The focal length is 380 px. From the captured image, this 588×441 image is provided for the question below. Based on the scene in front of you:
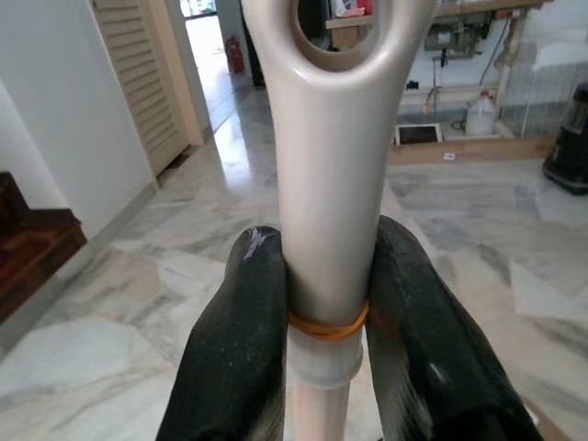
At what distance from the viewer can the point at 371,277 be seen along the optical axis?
85mm

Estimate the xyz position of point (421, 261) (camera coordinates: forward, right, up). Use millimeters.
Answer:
(81, 27, -9)

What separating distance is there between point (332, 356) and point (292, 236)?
3.7cm

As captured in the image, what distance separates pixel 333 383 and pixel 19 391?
128.2 cm

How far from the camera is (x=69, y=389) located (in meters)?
1.017

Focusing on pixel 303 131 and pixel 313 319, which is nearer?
pixel 303 131

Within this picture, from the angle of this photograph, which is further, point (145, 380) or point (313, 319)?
point (145, 380)

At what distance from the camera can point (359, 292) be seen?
0.274 feet

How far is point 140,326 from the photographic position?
46.01 inches

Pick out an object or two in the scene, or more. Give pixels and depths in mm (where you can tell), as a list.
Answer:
- orange rubber band [328,332]
- louvred door [156,83]
- cream broom handle [322,185]: 68 mm
- dark wooden stair step [27,248]

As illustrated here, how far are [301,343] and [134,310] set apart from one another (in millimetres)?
1284

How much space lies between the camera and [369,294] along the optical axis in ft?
0.281

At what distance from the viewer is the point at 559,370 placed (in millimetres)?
882

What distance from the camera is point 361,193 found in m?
0.070

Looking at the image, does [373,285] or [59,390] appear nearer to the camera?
[373,285]

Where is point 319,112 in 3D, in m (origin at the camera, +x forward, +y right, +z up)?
(0.061, 0.004, 0.017)

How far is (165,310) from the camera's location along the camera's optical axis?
1210mm

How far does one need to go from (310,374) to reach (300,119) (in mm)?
69
